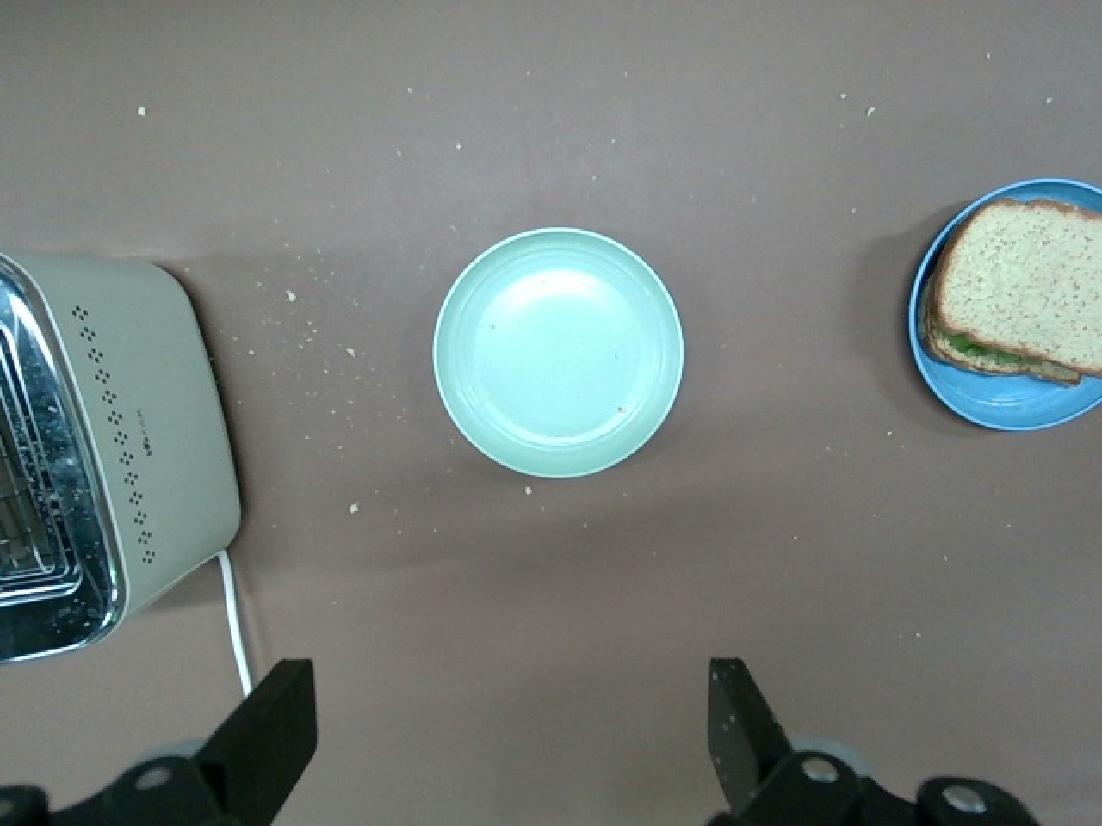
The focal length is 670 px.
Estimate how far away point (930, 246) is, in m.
0.54
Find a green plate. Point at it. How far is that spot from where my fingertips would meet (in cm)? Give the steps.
Where the fingertips would meet: at (514, 672), depth ≈ 16.4 cm
Green plate: at (560, 351), depth ≈ 54.7 cm
Ahead = object depth - fingertip depth = 54.7 - 16.4 = 38.3 cm
Right of the fingertips ≈ 1.4 cm
Down from the fingertips ≈ -11.8 cm
Distance = √(ahead² + right² + down²) = √(38.3² + 1.4² + (-11.8)²) = 40.1 cm
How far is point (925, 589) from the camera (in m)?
0.59
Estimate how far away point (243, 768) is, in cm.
11.6
